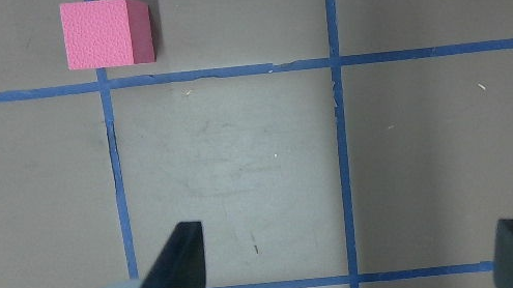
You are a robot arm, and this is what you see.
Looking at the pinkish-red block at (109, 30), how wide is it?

7.7 cm

